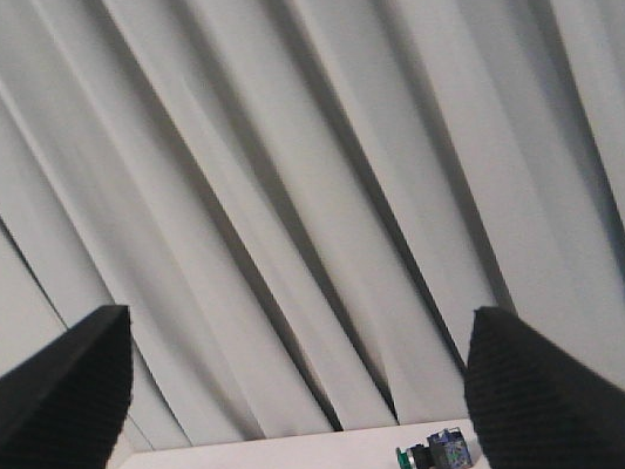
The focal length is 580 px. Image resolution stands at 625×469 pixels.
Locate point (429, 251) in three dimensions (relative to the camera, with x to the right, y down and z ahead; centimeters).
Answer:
(13.0, 1.9, 64.6)

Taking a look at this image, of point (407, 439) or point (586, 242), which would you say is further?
point (407, 439)

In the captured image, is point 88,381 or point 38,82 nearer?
point 88,381

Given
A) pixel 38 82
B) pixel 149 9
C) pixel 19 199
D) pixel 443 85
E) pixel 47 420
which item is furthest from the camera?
pixel 19 199

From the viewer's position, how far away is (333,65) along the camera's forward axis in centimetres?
59.5

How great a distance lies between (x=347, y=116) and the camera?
626 mm

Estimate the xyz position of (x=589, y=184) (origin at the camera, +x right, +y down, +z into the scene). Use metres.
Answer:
(0.272, -0.049, 0.577)

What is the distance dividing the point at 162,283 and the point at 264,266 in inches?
8.59

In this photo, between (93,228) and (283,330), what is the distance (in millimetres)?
319

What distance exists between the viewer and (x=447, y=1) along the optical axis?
20.81 inches

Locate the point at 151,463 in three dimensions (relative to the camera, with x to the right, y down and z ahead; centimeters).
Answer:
(-27.1, 38.6, 99.5)

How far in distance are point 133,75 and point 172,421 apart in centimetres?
57.7

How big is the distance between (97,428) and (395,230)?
2.022 feet

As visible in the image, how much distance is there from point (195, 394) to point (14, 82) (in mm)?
533

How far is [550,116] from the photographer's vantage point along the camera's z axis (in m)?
0.559

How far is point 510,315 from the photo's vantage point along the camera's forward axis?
0.110 m

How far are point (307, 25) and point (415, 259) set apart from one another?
11.19 inches

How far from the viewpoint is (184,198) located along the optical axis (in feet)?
2.541

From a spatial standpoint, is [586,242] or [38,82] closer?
[586,242]

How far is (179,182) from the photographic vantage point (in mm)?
771

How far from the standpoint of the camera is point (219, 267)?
2.610ft

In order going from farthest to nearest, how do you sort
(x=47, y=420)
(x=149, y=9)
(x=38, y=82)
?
1. (x=38, y=82)
2. (x=149, y=9)
3. (x=47, y=420)

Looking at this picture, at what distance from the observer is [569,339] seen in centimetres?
63.5
